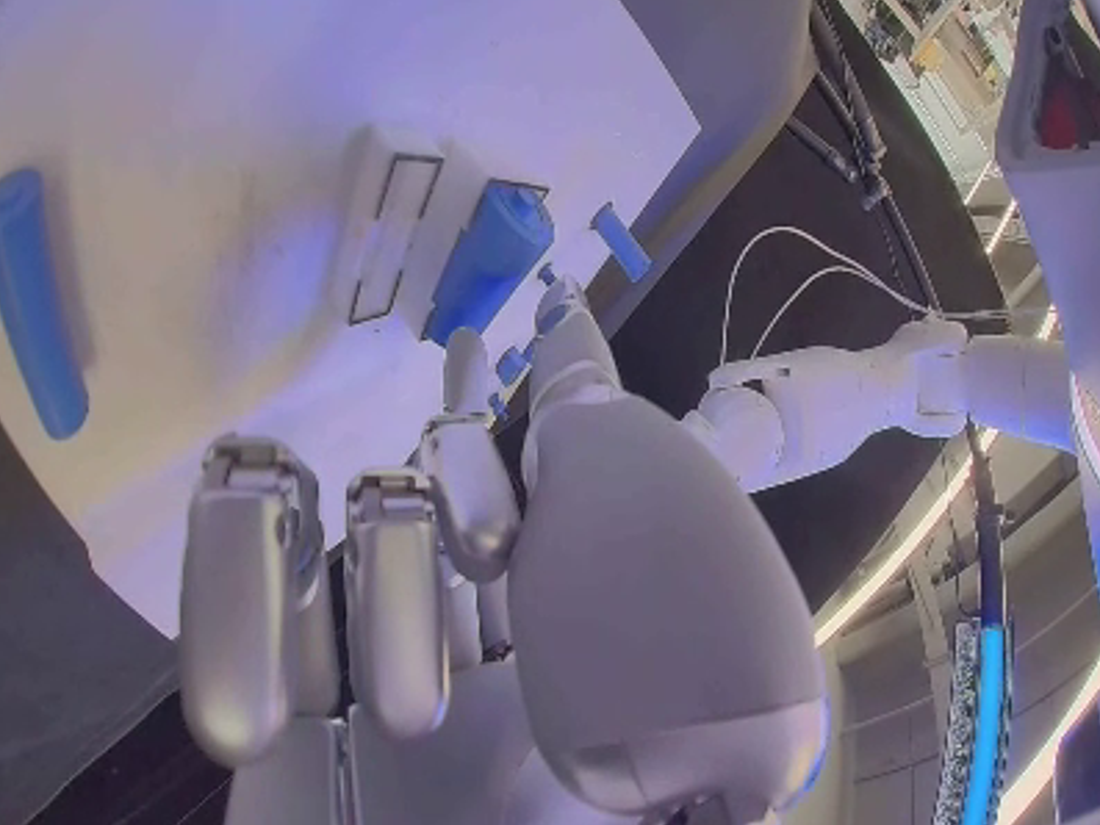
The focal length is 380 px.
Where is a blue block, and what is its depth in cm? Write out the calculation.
Pixel: (489, 258)
Edges: (455, 247), (519, 281)
Span in the image = sqrt((519 - 455)**2 + (281 - 247)**2) = 72 px
Actual span ~ 2.5 cm
Depth = focal length * actual span / span in the image = 380 * 2.5 / 72 = 13.2 cm
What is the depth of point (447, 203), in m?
0.111
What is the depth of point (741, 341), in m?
0.692
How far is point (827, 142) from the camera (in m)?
0.482
